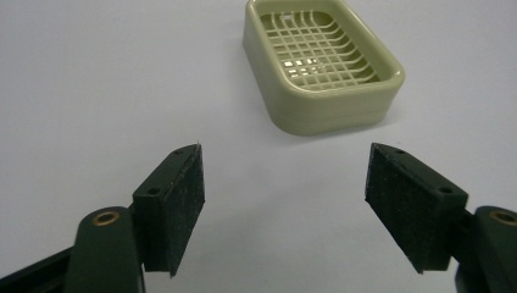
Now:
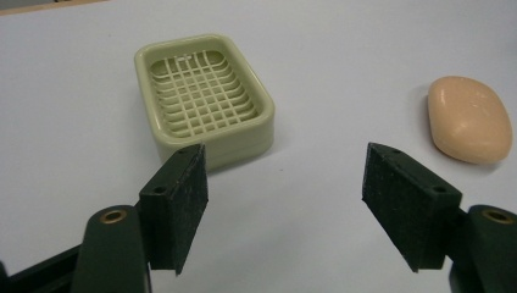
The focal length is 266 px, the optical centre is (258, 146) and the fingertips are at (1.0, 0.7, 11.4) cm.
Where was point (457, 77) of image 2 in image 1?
out of view
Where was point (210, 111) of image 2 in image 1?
[325, 71]
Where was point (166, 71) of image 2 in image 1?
[272, 26]
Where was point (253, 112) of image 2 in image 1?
[372, 78]
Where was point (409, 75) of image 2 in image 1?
out of view
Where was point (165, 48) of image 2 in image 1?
[274, 1]
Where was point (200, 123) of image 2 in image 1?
[316, 81]
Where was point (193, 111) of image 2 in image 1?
[307, 68]
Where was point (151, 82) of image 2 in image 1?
[266, 33]
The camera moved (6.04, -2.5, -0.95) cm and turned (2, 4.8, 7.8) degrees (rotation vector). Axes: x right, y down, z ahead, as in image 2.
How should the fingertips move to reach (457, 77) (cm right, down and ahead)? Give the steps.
Match in image 1: out of view, so can't triangulate
Estimated depth ~ 23.4 cm
Right of the camera ~ 17.8 cm
Down from the camera ~ -6.2 cm
From the fingertips = (right, down, depth) - fingertips = (17.8, -6.2, 23.4) - (1.0, 0.7, 11.4) = (16.8, -6.9, 12.0) cm
Between the fingers? no
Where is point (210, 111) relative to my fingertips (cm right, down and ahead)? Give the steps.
Match in image 1: (325, 71)
Lens distortion: small
Corrected for the turn = (325, 71) rotated by (-2, -4.8, -7.8) degrees = (291, 75)
Shift in x = 291 - 210 = 81 px
Pixels from centre = 291 - 258 = 33 px
Depth = (focal length * move right - pixels from centre * move ahead) / shift = (266 * 6.04 - 33 * (-0.95)) / 81 = (1606.64 - (-31.35)) / 81 = 1637.99 / 81 = 20.2 cm
Right of the camera = (x - centre x) * depth / focal length = (210 - 258) * 20.2 / 266 = -3.6 cm
Down from the camera = (y - centre y) * depth / focal length = (111 - 146) * 20.2 / 266 = -2.7 cm
From the fingertips = (right, down, depth) - fingertips = (-3.6, -2.7, 20.2) - (1.0, 0.7, 11.4) = (-4.6, -3.4, 8.8) cm
Between the fingers? no
